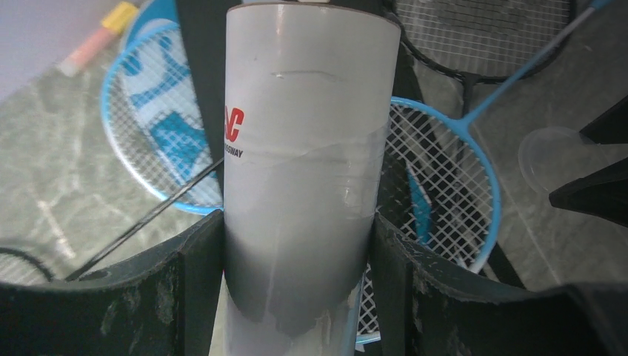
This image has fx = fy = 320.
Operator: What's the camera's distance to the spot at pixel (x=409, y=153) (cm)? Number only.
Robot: 32.2
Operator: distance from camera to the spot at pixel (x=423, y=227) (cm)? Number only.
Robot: 29.2
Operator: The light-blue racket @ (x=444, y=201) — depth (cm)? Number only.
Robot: 30.9
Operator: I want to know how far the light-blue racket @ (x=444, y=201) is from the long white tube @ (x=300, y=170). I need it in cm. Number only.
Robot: 24.8
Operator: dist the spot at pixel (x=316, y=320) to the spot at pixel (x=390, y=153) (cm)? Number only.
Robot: 21.7
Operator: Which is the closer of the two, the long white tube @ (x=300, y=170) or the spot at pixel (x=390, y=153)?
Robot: long white tube @ (x=300, y=170)
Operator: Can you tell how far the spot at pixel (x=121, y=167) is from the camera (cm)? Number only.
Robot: 35.1
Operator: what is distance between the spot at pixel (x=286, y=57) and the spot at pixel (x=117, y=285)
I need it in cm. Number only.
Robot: 7.0
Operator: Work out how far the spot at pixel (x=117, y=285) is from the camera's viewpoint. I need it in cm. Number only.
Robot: 6.5
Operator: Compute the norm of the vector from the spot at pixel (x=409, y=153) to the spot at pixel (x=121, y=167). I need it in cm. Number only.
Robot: 31.0
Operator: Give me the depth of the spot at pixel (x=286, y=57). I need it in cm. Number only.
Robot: 9.1
